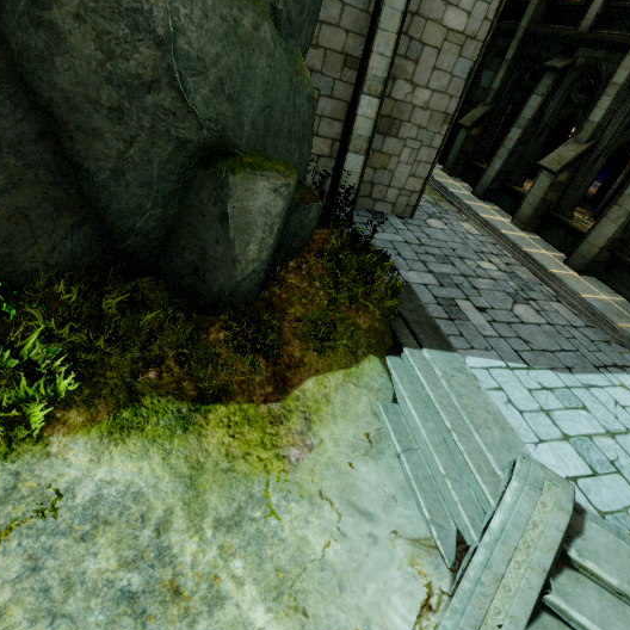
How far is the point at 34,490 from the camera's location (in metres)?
3.59

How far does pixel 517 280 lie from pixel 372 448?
265 inches

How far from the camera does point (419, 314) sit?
7081 millimetres

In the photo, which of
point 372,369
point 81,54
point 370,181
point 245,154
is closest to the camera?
point 81,54

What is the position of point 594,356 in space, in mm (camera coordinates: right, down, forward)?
(5673, 819, 7542)

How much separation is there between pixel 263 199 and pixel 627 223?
9.66 metres

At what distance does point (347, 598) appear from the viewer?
394 centimetres

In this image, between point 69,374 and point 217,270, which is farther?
point 217,270

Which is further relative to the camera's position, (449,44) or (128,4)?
(449,44)

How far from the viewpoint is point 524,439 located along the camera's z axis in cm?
523

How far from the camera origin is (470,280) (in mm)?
8843

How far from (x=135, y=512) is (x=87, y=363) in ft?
5.71

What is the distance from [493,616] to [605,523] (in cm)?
195

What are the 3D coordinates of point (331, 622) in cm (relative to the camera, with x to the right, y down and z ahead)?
(16, 294, 378)

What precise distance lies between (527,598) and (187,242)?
5730 millimetres

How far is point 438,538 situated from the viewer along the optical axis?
437 cm

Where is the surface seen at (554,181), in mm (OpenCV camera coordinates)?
(7304, -4079, 11199)

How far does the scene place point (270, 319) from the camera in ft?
19.6

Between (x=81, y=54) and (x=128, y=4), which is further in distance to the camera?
(x=81, y=54)

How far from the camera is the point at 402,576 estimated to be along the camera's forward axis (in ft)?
13.6

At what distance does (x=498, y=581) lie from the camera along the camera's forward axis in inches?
149

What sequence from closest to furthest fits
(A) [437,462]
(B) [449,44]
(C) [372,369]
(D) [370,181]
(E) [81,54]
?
1. (E) [81,54]
2. (A) [437,462]
3. (C) [372,369]
4. (B) [449,44]
5. (D) [370,181]

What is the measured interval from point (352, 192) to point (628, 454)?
708 cm
